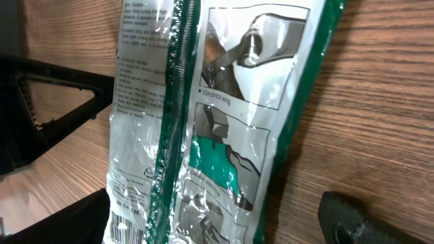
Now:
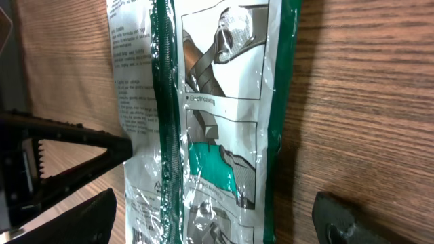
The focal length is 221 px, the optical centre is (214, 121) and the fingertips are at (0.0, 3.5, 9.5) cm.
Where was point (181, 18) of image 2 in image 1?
[208, 10]
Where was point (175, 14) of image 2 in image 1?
[203, 5]
